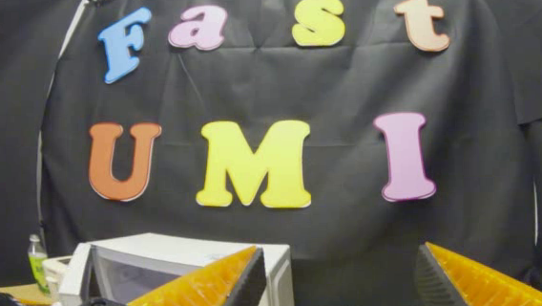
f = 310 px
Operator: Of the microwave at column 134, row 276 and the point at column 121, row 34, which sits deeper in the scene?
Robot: the point at column 121, row 34
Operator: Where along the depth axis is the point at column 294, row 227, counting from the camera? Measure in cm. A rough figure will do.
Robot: 91 cm
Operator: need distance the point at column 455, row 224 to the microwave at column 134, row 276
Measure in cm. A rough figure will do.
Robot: 93 cm
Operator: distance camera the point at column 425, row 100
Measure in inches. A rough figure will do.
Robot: 35 in
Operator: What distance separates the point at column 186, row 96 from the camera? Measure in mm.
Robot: 1061 mm
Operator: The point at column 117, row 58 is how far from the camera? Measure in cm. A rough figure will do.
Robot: 111 cm
